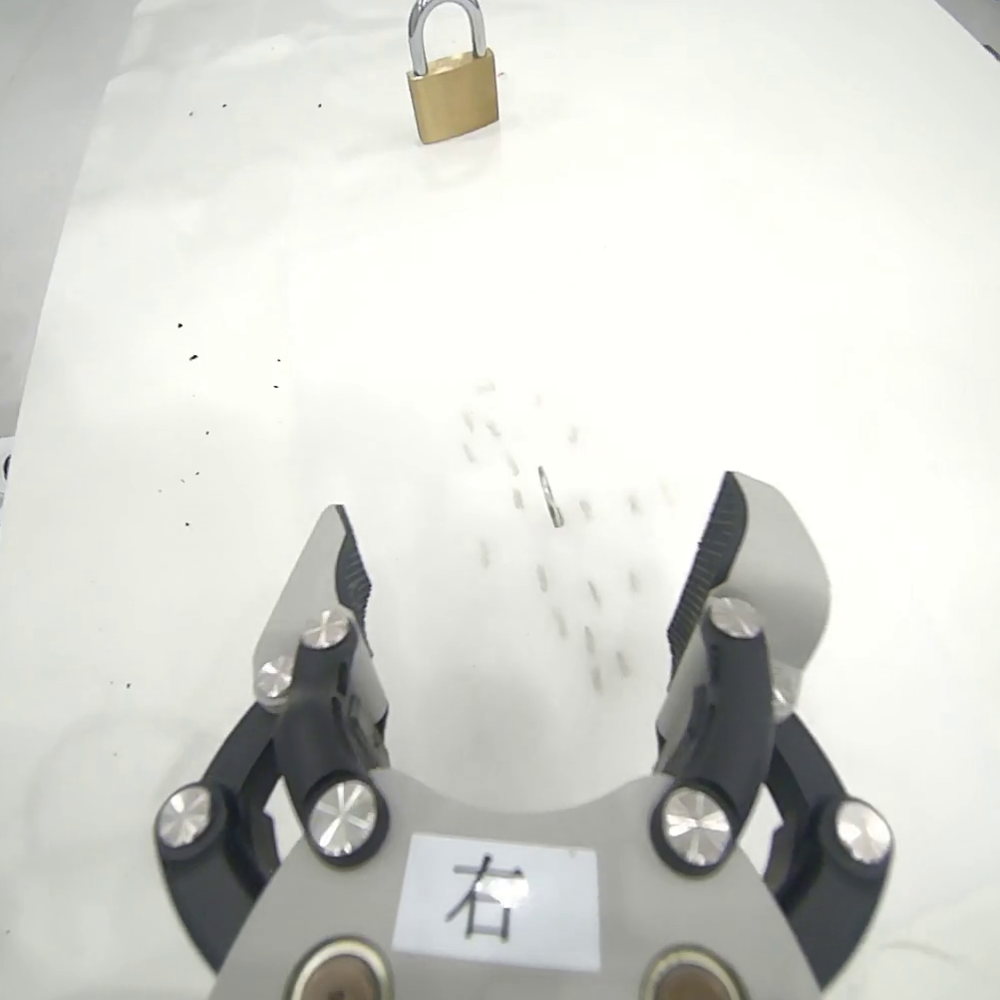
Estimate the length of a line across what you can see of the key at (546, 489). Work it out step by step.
True span ~ 2.3 cm
Edge pixels: (538, 468), (560, 526)
Apparent span = sqrt((560 - 538)**2 + (526 - 468)**2) = 62 px
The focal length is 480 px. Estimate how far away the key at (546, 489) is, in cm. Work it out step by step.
Depth = focal length * true span / apparent span = 480 * 2.3 / 62 = 17.8 cm
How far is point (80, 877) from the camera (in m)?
0.143
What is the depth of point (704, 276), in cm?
20.1
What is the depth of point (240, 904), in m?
0.062
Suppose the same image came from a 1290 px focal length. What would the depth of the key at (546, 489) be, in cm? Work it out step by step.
Depth = focal length * true span / apparent span = 1290 * 2.3 / 62 = 47.9 cm
